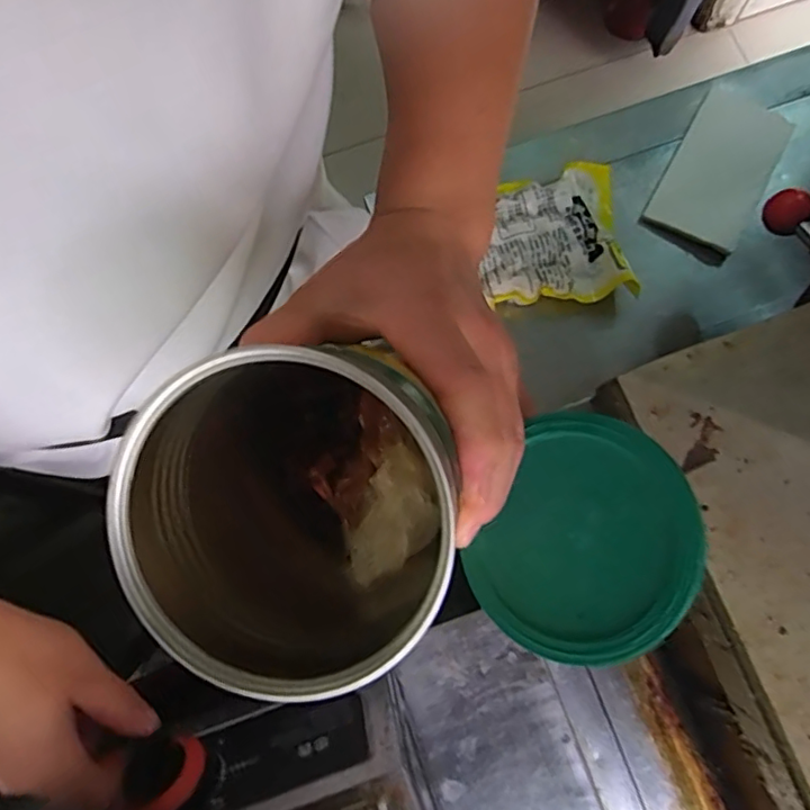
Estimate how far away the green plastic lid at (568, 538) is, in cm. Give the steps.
Endpoints: (583, 411), (584, 666)
Real span ≈ 10.3 cm
Apparent span = √((584 - 583)² + (666 - 411)²) = 255 px
Focal length ≈ 630 px
Distance = focal length · real span / apparent span = 630 · 10.3 / 255 = 25.4 cm
